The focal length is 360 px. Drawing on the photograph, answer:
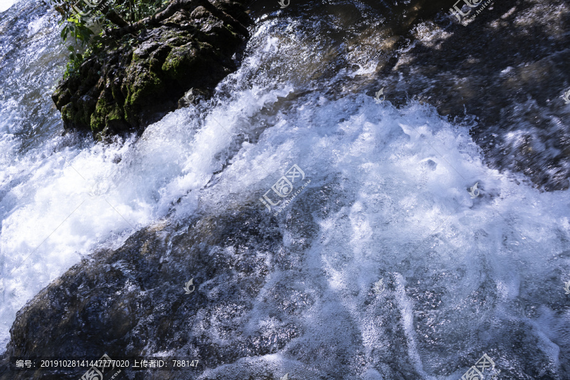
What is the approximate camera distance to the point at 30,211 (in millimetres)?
5512

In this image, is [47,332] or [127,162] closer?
[47,332]

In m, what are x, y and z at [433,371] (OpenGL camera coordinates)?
(1.12, -1.36, -2.74)

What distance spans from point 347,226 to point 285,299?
0.93 metres

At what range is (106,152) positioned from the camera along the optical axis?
19.2ft

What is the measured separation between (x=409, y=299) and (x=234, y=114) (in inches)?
134

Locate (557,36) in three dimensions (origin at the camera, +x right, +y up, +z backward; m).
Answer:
(3.17, 1.79, -4.25)

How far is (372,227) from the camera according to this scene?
11.6ft

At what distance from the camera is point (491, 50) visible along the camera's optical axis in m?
4.54

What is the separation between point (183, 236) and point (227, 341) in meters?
1.37

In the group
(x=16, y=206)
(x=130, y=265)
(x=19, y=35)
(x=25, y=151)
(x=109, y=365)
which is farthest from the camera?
(x=19, y=35)

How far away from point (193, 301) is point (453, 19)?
197 inches

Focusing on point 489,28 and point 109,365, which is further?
point 489,28

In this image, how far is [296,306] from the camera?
324 cm

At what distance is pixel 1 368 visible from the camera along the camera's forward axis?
3.80 m

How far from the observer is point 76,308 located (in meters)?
3.81

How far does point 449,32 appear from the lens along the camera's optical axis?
16.4 ft

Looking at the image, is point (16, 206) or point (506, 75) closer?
point (506, 75)

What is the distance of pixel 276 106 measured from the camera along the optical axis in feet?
16.7

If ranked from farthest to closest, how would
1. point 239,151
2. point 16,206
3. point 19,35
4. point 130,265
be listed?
point 19,35 > point 16,206 > point 239,151 > point 130,265

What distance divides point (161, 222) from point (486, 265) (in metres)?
3.44

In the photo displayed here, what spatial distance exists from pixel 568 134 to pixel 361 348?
2.79 metres

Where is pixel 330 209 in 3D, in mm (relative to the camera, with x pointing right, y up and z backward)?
(467, -199, -3760)
